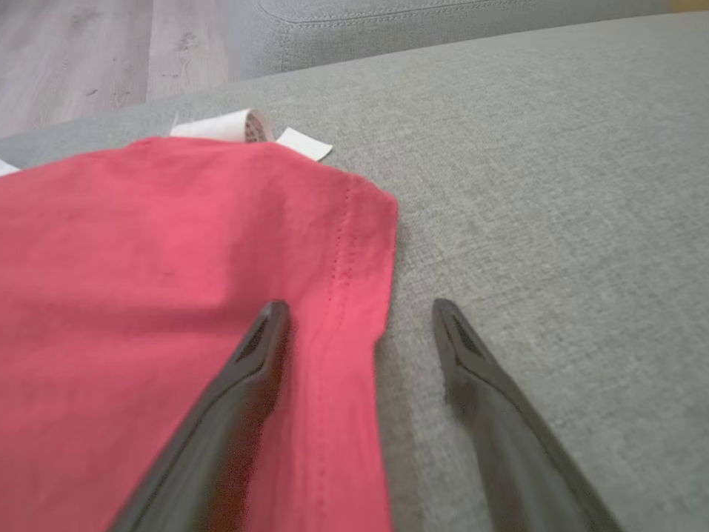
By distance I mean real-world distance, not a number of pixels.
how far between pixel (651, 228) and pixel (292, 454)
Reply in plain English.
Around 0.128 metres, point to point.
Looking at this photo, what's the depth of pixel (651, 228)? Reply in plain English.
Looks like 0.115 metres.
When you look at this picture and think about how far things are from the camera, which would you say is nearer, pixel (87, 251) or pixel (638, 30)? Reply in plain English.
Closer: pixel (87, 251)
